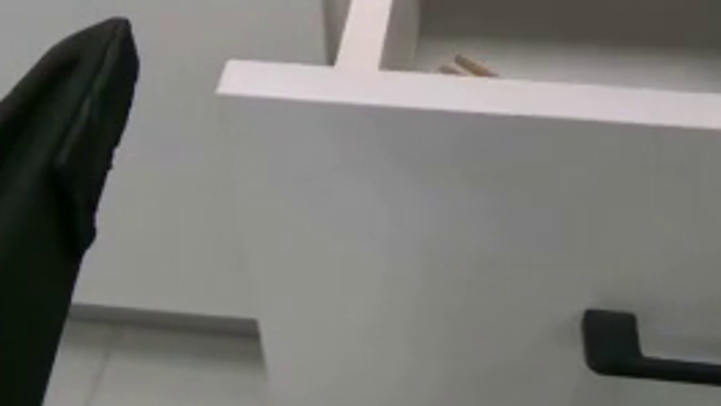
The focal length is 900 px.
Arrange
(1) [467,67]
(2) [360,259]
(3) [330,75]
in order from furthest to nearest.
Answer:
(1) [467,67] > (2) [360,259] > (3) [330,75]

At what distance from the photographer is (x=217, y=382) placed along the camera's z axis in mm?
787

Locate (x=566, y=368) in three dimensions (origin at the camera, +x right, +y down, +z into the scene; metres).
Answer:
(0.089, 0.071, 0.388)

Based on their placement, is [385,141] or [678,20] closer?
[385,141]

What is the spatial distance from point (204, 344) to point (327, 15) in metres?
0.396

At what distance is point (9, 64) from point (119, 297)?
9.06 inches

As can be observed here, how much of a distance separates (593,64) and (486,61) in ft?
0.225

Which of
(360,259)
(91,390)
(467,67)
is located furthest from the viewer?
(91,390)

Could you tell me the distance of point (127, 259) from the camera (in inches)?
27.23

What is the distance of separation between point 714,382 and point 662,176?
0.318 ft

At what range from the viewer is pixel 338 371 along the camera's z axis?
1.360 ft

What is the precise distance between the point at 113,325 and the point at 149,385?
0.228ft

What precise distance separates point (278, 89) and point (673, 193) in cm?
14.0

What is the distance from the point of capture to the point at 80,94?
0.114 metres

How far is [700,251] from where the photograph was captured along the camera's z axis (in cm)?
32.3

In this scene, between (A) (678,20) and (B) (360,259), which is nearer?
(B) (360,259)

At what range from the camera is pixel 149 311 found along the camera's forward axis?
0.812 m

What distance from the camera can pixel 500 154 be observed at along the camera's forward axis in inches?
11.85

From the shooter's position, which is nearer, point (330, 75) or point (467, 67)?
point (330, 75)

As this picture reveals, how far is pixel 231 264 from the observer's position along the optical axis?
67.9cm

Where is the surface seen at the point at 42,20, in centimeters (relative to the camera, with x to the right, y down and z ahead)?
(-18.8, -10.8, 53.4)

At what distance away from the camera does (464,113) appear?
0.290 m

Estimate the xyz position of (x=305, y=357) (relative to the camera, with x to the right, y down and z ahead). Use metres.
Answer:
(-0.023, 0.068, 0.408)
